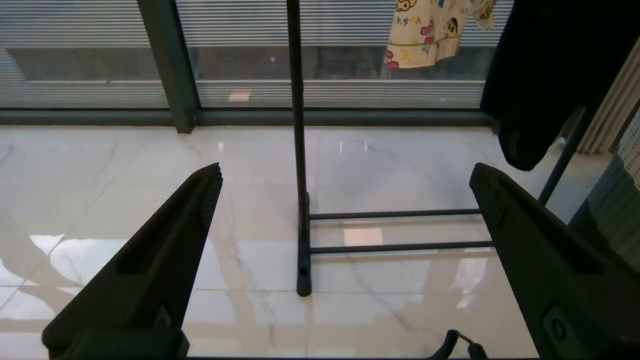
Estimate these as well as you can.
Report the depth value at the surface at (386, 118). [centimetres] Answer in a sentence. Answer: Relative to the camera, the surface at (386, 118) sits at a depth of 154 cm.
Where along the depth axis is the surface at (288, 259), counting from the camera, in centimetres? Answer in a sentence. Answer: The camera sees the surface at (288, 259) at a depth of 98 cm.
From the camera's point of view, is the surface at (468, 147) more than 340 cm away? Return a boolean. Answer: False
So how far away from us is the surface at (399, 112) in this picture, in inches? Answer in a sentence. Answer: The distance from the camera to the surface at (399, 112) is 62 in.
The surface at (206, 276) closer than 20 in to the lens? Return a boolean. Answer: False
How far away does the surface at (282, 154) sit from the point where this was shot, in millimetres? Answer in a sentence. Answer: From the lens, the surface at (282, 154) is about 1372 mm away.
